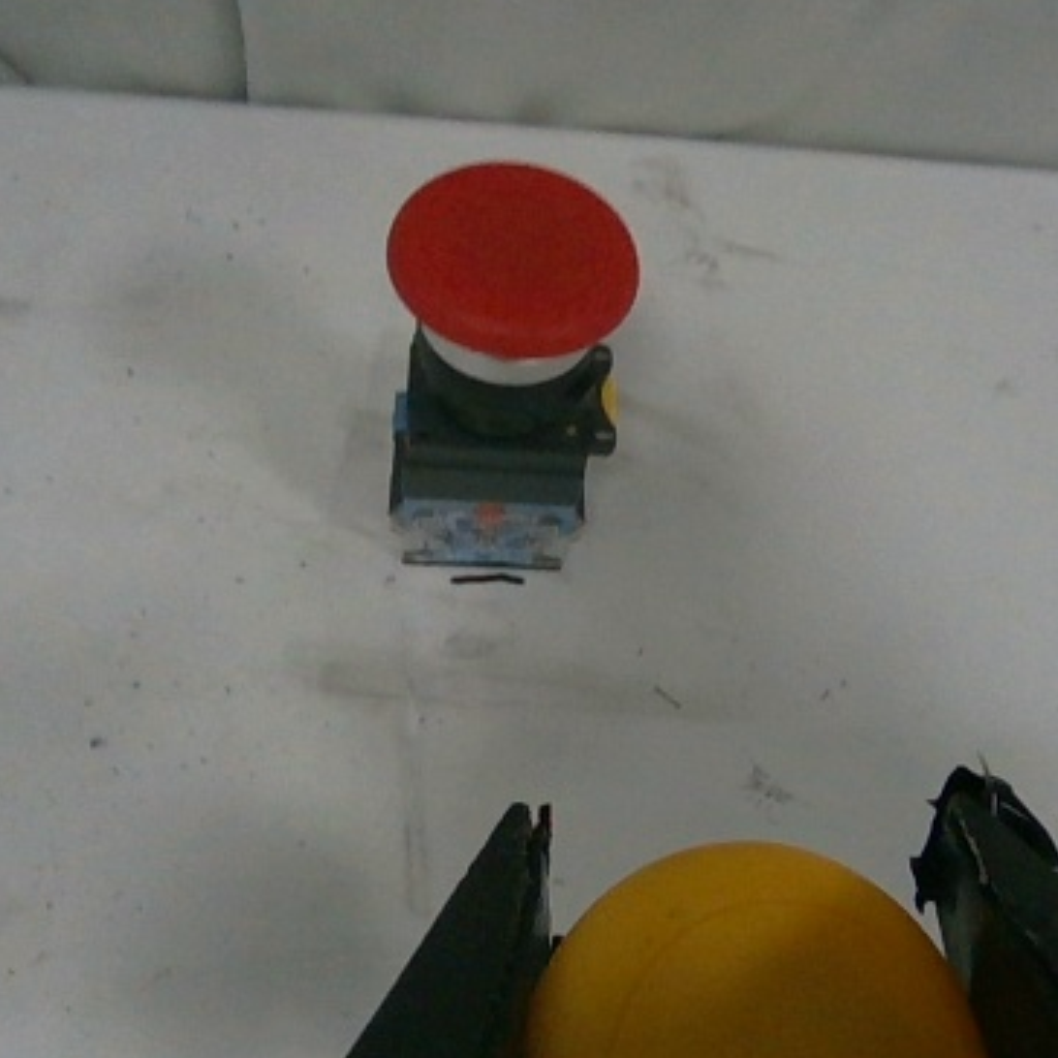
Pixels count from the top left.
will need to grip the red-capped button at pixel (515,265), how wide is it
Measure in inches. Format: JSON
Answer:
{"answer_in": 1.5}
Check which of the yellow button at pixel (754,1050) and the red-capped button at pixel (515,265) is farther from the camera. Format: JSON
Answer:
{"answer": "red-capped button"}
